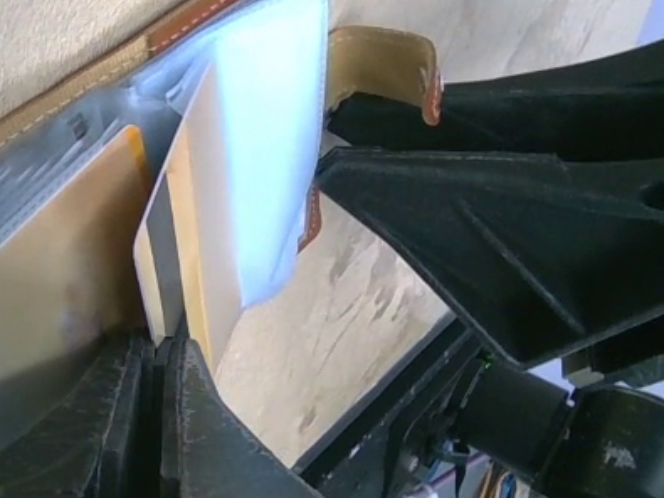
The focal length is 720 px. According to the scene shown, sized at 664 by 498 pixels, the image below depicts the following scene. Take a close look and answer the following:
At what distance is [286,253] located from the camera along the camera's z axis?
20.7 cm

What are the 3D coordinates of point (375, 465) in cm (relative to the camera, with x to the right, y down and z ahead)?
(2.3, 12.5, 43.2)

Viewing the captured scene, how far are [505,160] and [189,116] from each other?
8.7cm

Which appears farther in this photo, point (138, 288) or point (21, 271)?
point (138, 288)

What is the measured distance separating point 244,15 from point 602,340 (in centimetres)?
12.3

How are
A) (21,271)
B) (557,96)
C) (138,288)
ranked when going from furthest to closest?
1. (557,96)
2. (138,288)
3. (21,271)

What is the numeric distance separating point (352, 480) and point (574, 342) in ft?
0.755

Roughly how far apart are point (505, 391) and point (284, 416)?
0.232 meters

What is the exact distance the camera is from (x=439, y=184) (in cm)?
19.3

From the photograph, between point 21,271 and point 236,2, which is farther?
point 236,2

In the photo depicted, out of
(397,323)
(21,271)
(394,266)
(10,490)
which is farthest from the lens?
(397,323)

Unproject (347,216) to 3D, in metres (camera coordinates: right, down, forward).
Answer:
(0.004, -0.012, 0.267)

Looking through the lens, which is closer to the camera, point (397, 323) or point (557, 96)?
point (557, 96)

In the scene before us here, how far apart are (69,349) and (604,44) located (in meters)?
0.482

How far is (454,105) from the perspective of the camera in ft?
0.684

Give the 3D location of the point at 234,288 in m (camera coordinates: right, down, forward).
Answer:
(-0.026, 0.010, 0.187)

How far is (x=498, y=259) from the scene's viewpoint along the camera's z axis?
0.671ft

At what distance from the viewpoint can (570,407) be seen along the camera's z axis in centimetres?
47.6

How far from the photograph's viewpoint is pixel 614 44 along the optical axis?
550 millimetres

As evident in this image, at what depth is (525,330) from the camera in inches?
8.38

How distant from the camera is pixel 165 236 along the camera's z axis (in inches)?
5.29

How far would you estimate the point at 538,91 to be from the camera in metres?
0.205

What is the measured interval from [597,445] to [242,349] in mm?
290
